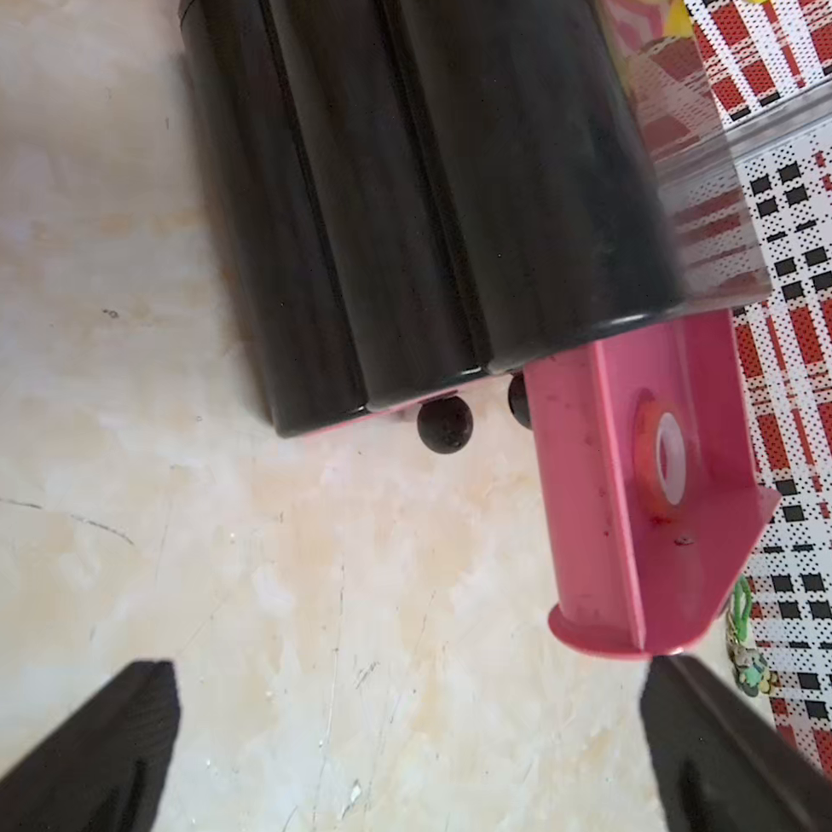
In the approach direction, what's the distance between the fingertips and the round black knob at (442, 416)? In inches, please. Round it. 8 in.
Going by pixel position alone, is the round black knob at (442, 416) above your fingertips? Yes.
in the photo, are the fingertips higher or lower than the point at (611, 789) Higher.
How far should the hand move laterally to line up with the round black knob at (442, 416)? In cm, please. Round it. Right by 2 cm.
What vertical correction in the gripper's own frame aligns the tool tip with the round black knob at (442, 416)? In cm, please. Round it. Down by 7 cm.
